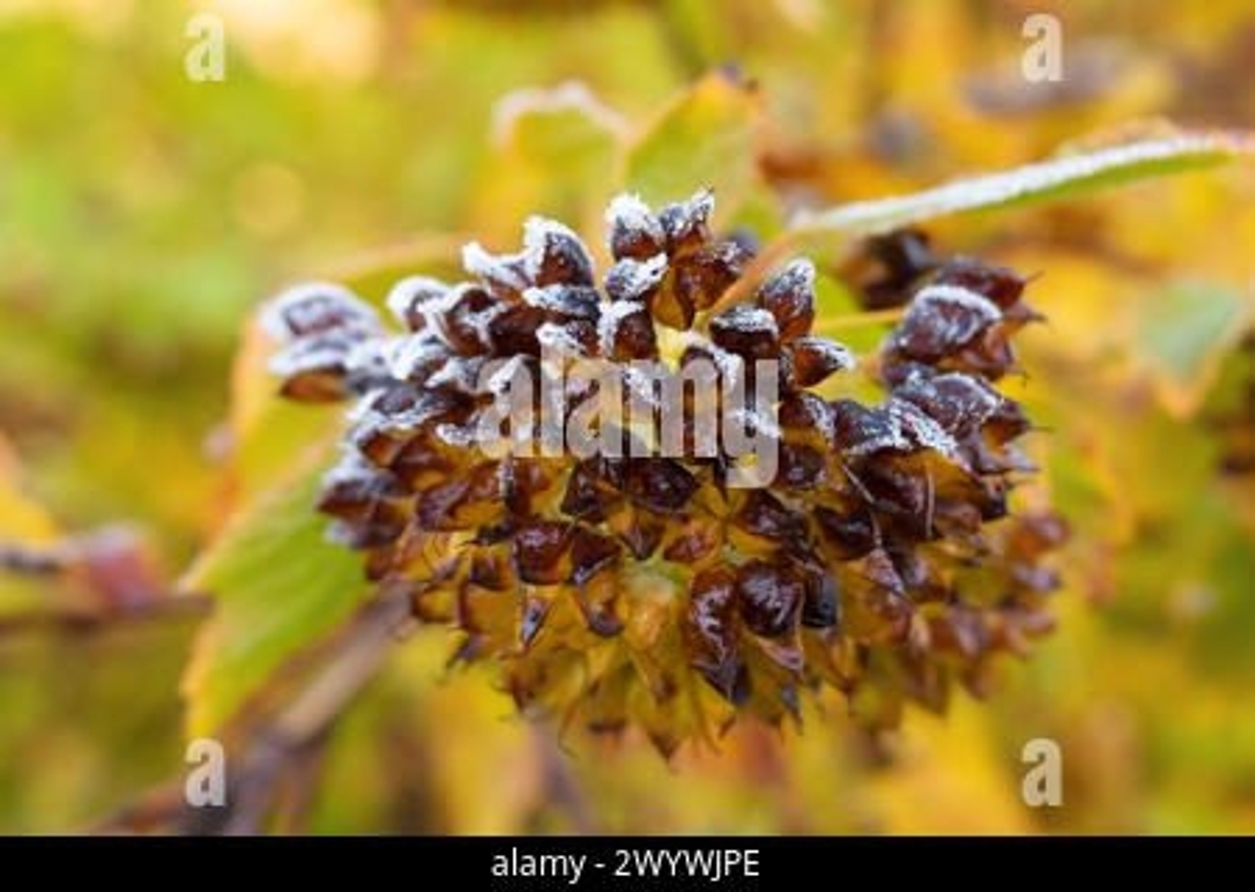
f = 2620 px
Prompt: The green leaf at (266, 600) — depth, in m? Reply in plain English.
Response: The depth of the green leaf at (266, 600) is 0.164m.

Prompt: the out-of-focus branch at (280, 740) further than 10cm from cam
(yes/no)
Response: yes

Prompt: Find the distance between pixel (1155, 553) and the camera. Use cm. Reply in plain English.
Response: Looking through the camera, pixel (1155, 553) is about 22.2cm away.

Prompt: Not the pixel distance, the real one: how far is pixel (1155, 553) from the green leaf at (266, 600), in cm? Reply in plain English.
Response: The straight-line distance between pixel (1155, 553) and the green leaf at (266, 600) is 8.9cm.

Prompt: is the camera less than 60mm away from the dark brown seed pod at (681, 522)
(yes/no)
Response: no

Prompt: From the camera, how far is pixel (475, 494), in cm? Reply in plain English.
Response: Pixel (475, 494) lies at roughly 13.9cm from the camera.

